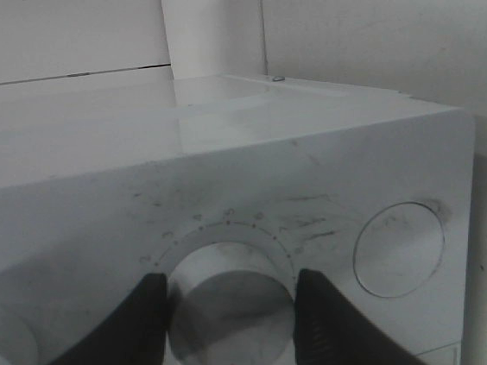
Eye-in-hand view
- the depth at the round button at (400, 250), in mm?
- 149 mm.
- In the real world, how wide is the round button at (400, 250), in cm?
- 3.5 cm.
